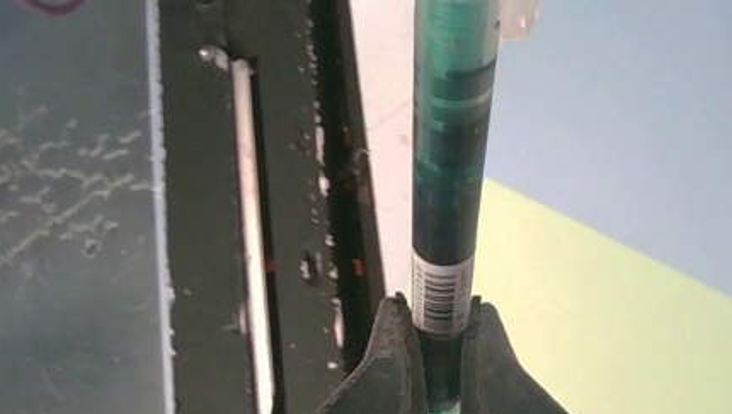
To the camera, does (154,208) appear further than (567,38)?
Yes

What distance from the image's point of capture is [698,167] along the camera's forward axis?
28.3 centimetres

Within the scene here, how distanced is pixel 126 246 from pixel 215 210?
7.5 cm

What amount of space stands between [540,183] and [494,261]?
41 mm

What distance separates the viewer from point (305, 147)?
0.408 m

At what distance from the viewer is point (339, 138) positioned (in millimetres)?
403

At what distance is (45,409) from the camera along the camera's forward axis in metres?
0.492

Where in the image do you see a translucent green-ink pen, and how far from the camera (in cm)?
[455, 79], 8.7 cm

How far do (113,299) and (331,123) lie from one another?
0.183 metres

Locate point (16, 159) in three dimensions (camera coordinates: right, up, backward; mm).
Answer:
(-247, 33, -555)

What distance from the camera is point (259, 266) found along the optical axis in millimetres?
410

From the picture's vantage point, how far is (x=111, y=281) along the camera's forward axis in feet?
1.561

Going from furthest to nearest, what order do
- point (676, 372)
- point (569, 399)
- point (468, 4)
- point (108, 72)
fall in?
point (108, 72)
point (569, 399)
point (676, 372)
point (468, 4)

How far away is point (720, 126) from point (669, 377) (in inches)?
4.01

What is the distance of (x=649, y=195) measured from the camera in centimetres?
29.2

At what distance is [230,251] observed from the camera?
42.3 centimetres

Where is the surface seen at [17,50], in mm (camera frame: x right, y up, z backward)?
(-254, 115, -577)

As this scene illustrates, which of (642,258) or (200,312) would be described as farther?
(200,312)
